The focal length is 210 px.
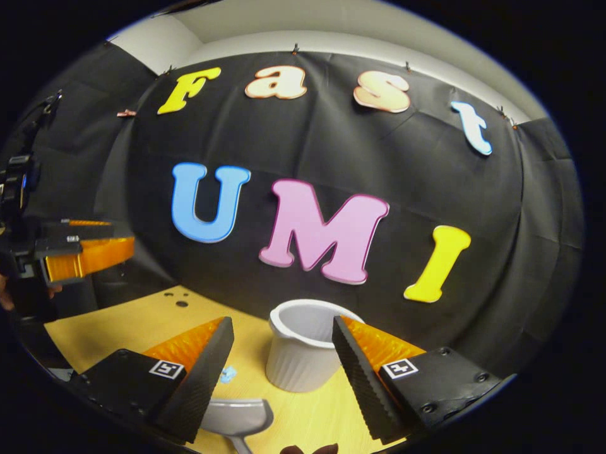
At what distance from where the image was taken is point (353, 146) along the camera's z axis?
566 mm

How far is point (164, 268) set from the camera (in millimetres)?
734

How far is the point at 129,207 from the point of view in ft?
2.221

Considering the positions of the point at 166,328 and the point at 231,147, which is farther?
the point at 231,147

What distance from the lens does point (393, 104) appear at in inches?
20.18

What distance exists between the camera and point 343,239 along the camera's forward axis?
60.0 centimetres

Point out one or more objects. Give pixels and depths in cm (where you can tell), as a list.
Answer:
- dark tuft [327, 450]
- white ribbed garbage bin [302, 353]: 31.1 cm
- grey dustpan [236, 416]
- blue scrap [228, 374]: 34.2 cm

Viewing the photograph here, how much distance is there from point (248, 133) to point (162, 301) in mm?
801

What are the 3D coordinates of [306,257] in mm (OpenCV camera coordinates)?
(12, 109, 630)

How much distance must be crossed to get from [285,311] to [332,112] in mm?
679

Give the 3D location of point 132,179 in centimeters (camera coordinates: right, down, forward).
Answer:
(-79.3, -26.8, 67.4)

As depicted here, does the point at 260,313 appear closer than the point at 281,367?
No

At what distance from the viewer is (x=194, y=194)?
64.3 centimetres

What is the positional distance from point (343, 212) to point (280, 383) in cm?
55.6

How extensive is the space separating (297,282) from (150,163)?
828 millimetres

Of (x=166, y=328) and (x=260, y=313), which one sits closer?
(x=166, y=328)

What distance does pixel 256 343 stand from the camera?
54.6 cm

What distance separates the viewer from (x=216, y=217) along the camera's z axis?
2.191 ft
